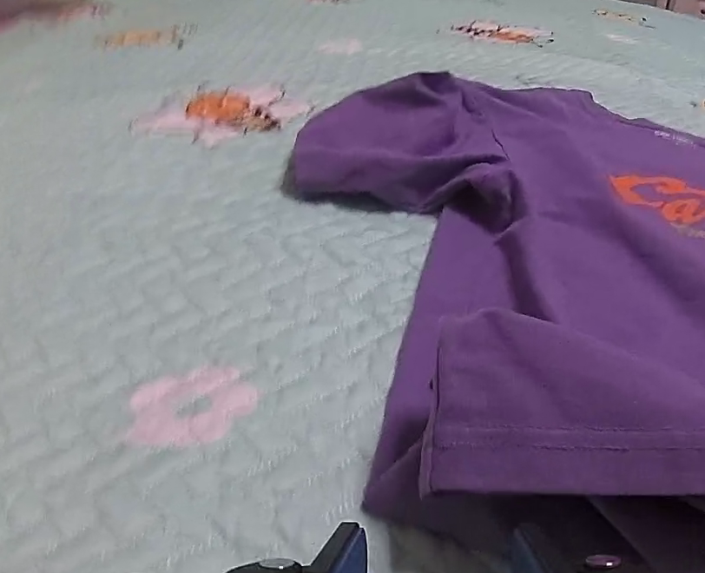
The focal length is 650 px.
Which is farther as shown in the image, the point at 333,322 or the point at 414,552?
the point at 333,322

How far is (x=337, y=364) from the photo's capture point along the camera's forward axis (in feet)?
0.864

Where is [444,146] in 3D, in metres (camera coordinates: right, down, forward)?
(0.060, -0.095, 0.424)

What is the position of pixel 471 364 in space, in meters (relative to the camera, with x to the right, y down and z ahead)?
(0.035, 0.023, 0.190)

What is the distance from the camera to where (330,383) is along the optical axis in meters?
0.254

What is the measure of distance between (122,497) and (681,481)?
0.586 ft

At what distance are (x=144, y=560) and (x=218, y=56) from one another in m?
0.577

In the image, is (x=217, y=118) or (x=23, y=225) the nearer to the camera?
(x=23, y=225)

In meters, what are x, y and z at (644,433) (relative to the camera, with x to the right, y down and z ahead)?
(0.083, 0.041, 0.166)

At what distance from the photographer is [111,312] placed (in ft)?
0.944

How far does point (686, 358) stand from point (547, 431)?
13.3 cm

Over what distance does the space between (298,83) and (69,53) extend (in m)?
0.340

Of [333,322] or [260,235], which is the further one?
[260,235]

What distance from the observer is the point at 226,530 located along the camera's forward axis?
0.194 m

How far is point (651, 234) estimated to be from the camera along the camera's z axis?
1.115 feet

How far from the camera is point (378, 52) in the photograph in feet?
2.218

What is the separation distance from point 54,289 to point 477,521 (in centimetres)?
23.4

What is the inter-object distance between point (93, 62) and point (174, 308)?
497 millimetres

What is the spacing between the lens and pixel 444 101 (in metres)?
0.449

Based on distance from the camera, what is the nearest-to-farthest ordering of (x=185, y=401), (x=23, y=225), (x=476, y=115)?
(x=185, y=401)
(x=23, y=225)
(x=476, y=115)

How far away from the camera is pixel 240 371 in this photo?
257 millimetres

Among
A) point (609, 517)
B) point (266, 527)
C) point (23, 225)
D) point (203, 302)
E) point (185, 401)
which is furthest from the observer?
point (23, 225)

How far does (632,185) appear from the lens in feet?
1.369
